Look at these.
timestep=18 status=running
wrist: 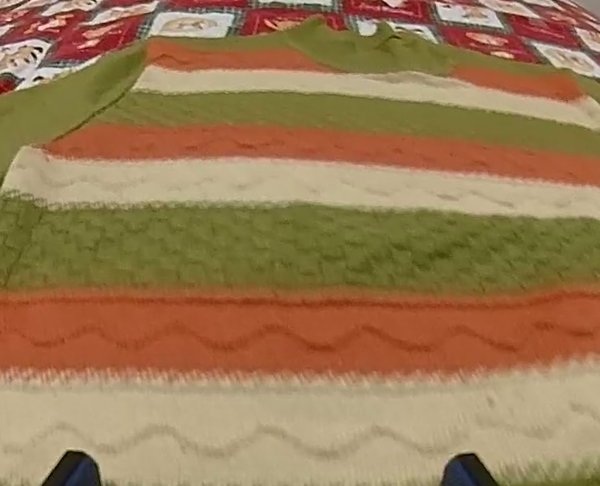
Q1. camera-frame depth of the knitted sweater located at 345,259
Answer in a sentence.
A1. The distance from the camera to the knitted sweater located at 345,259 is 177 mm.

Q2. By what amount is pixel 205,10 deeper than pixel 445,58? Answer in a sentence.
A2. From the camera, pixel 205,10 is more distant than pixel 445,58 by 71 mm.

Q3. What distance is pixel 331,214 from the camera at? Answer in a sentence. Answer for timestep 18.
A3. Relative to the camera, pixel 331,214 sits at a depth of 198 mm.

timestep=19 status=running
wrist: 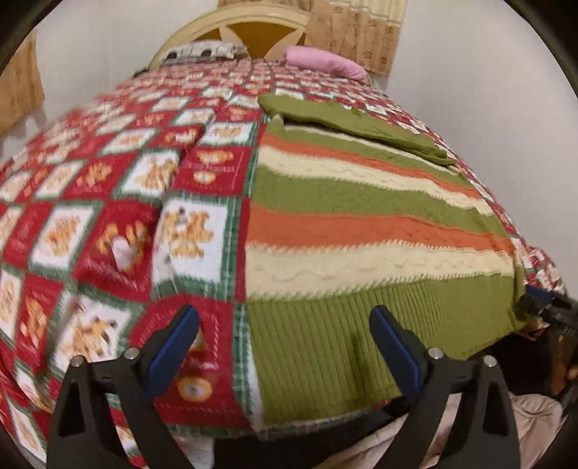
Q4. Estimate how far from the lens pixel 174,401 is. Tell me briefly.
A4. The camera sees pixel 174,401 at a depth of 92 mm.

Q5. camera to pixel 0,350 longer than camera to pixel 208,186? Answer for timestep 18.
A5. no

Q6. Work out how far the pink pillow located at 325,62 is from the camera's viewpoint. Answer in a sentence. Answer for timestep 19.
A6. The depth of the pink pillow located at 325,62 is 955 mm.

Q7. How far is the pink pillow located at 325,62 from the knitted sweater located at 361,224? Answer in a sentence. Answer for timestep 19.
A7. Measured point to point, the pink pillow located at 325,62 and the knitted sweater located at 361,224 are 1319 mm apart.

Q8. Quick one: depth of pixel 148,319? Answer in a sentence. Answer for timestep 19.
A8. Relative to the camera, pixel 148,319 sits at a depth of 126 mm.

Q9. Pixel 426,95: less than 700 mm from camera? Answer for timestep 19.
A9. no

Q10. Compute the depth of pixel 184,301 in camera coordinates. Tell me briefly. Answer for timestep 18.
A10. Pixel 184,301 is at a depth of 162 mm.

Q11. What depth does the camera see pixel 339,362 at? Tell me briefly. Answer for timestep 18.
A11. The distance from the camera to pixel 339,362 is 146 mm.

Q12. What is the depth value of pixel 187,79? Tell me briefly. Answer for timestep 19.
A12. Pixel 187,79 is at a depth of 583 mm.

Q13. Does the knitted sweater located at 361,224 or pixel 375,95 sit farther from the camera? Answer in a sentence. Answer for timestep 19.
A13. Between the knitted sweater located at 361,224 and pixel 375,95, the object deeper in the scene is pixel 375,95.

